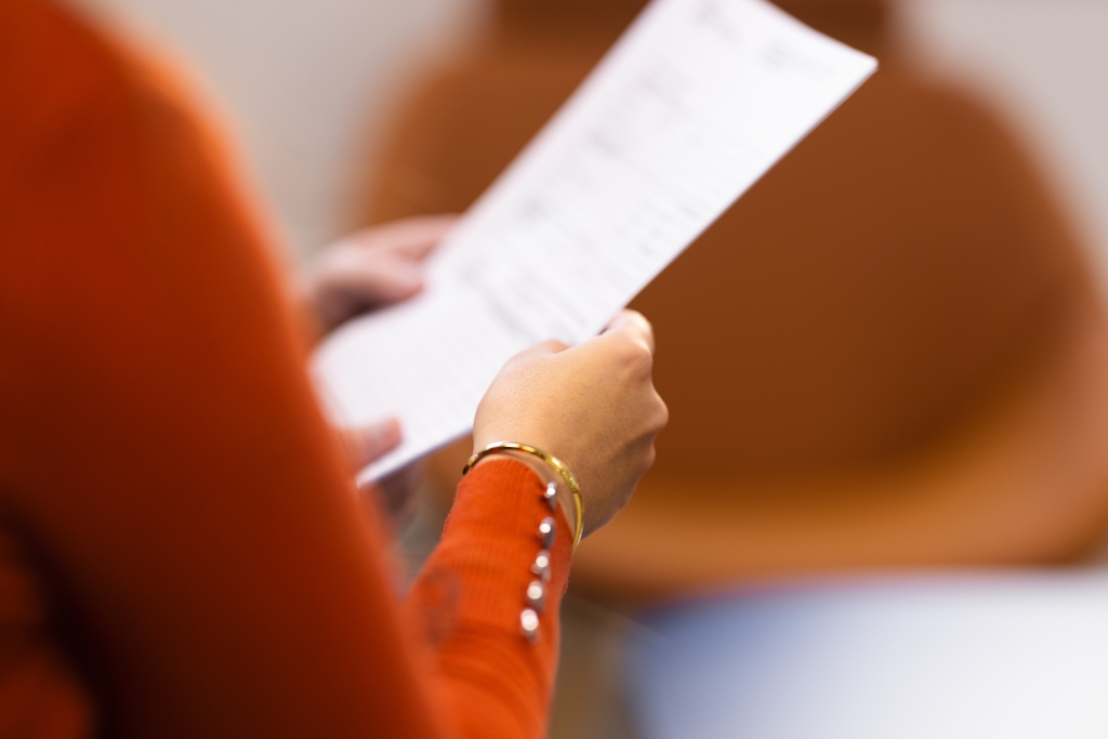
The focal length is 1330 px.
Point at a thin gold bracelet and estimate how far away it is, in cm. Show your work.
Position in the image: (549, 462)
Endpoints: (492, 444), (584, 506)
Apparent size = √((584 − 492)² + (506 − 444)²) = 111 px
Actual size ≈ 5.0 cm
Distance = focal length × actual size ÷ apparent size = 1330 × 5.0 ÷ 111 = 59.9 cm
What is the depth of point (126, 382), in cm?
44.4
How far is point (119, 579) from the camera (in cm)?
46.9
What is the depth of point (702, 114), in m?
0.712
